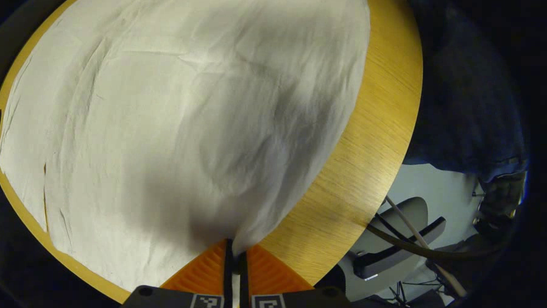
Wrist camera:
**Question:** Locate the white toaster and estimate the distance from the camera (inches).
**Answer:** This photo doesn't show any white toaster.

**Question:** How far into the scene is the wooden table at column 372, row 140, counting from the camera?
**Answer:** 4.9 in

**Question:** How far into the scene is the point at column 84, row 130, counting from the camera?
**Answer:** 3.7 in

